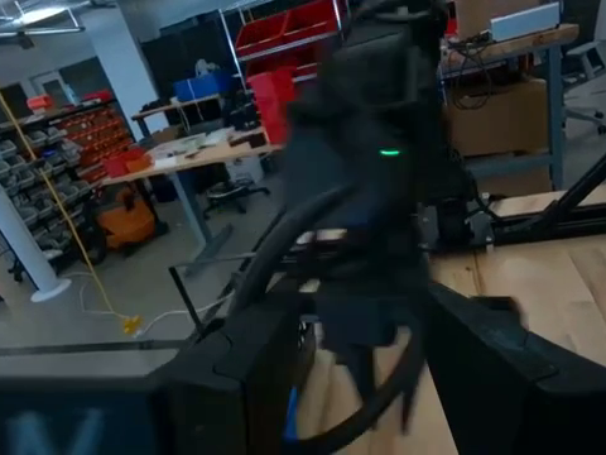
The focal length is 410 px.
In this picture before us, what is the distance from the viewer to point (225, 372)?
6.1 centimetres

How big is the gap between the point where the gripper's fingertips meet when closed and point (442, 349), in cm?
2.6

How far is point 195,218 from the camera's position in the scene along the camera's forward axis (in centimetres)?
320.9

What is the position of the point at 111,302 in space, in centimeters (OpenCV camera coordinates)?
(-133.6, 52.9, 294.2)

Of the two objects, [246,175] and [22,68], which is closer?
[246,175]

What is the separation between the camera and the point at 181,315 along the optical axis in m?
2.518

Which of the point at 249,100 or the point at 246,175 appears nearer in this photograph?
the point at 249,100

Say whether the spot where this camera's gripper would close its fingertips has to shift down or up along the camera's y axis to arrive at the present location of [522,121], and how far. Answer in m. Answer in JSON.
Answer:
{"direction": "up", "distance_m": 0.619}

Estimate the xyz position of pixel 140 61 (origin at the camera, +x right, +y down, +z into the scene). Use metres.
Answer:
(-1.984, -2.039, 5.149)

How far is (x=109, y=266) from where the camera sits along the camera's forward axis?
3598mm

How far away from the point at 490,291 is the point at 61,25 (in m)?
6.012

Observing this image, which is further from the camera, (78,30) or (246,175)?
(78,30)

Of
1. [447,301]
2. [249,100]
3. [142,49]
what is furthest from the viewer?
[142,49]

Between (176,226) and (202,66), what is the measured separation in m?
1.952

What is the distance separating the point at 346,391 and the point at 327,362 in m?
0.045

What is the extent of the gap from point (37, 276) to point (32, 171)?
0.950 metres

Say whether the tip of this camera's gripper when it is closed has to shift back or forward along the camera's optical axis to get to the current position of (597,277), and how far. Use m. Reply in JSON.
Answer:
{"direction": "forward", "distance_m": 0.460}

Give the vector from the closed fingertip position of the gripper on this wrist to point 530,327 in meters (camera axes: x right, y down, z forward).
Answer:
(0.285, 0.113, 0.411)

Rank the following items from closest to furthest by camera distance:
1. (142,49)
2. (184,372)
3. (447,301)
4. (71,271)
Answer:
(184,372) < (447,301) < (71,271) < (142,49)

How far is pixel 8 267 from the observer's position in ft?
13.400

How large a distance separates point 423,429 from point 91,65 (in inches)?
233.73

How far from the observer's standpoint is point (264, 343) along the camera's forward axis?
0.070m

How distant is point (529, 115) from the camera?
7.268ft

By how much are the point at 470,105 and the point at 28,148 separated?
11.320ft

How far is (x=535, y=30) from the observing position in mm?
1973

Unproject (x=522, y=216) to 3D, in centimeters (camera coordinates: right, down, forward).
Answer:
(41.4, -2.0, 74.4)

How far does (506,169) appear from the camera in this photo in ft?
7.414
